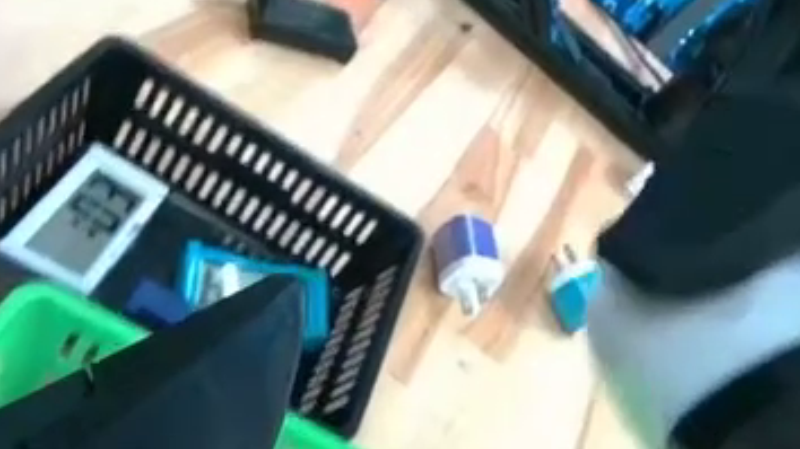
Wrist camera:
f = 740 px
Q: After turning this image 90 degrees to the right, is the blue-and-white plug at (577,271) in the bottom or top half?
A: bottom
Q: If a marble started at the display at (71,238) and rolled straight toward the left edge of the photo, would it cross the photo's centre line?
A: no
Q: If a robot told to pick up whichever of the blue-and-white plug or the display is on the left grabbed the wrong one, which did it grab?
A: the blue-and-white plug
